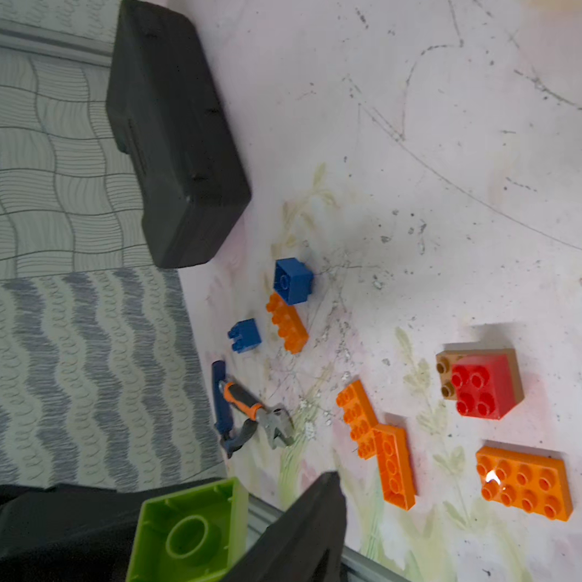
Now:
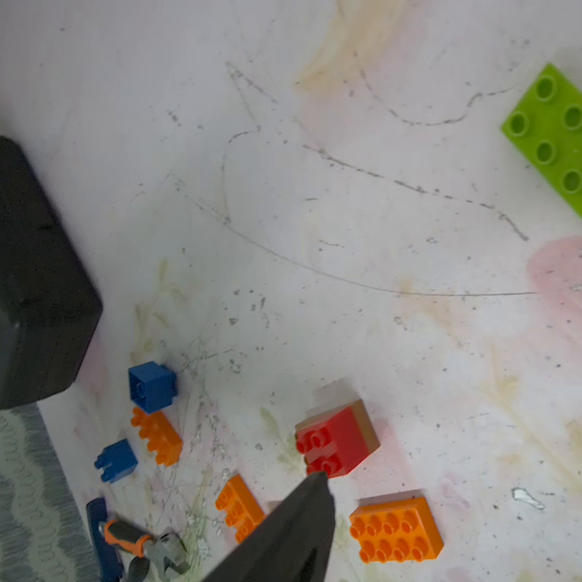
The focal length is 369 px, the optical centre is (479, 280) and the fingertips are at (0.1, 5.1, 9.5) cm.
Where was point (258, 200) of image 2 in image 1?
[443, 122]
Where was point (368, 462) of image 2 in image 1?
[513, 411]
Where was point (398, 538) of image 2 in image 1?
[526, 490]
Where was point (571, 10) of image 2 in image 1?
out of view
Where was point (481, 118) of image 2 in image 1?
out of view
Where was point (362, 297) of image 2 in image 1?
[544, 249]
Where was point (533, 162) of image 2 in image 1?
out of view
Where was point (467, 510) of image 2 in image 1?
out of view
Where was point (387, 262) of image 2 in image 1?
out of view
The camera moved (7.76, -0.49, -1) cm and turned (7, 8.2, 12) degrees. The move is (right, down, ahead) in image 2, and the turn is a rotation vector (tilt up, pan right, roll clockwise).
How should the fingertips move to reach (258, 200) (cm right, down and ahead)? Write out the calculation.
Match in image 1: (443, 122)
Lens distortion: small
Corrected for the turn = (443, 122) rotated by (-7, -8.2, -12) degrees = (364, 185)
Parallax in x = 364 - 258 = 106 px
Pixels from centre = 364 - 479 = -115 px
Depth = (focal length · move right - pixels from centre · move ahead) / parallax = (369 · 7.76 - (-115) · (-1)) / 106 = (2863.44 - 115) / 106 = 2748.44 / 106 = 25.9 cm
Right of the camera ≈ -15.6 cm
Down from the camera ≈ -5.2 cm
Offset = (right, down, depth) - fingertips = (-15.6, -5.2, 25.9) - (0.1, 5.1, 9.5) = (-15.7, -10.3, 16.4) cm
Is that point where the fingertips would close? no
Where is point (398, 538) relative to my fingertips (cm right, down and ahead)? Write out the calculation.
Match in image 1: (526, 490)
Lens distortion: small
Corrected for the turn = (526, 490) rotated by (-7, -8.2, -12) degrees = (525, 540)
Parallax in x = 525 - 398 = 127 px
Pixels from centre = 525 - 479 = 46 px
Depth = (focal length · move right - pixels from centre · move ahead) / parallax = (369 · 7.76 - 46 · (-1)) / 127 = (2863.44 - (-46)) / 127 = 2909.44 / 127 = 22.9 cm
Right of the camera ≈ -5.1 cm
Down from the camera ≈ 15.0 cm
Offset = (right, down, depth) - fingertips = (-5.1, 15.0, 22.9) - (0.1, 5.1, 9.5) = (-5.2, 9.9, 13.4) cm
Is that point where the fingertips would close? no
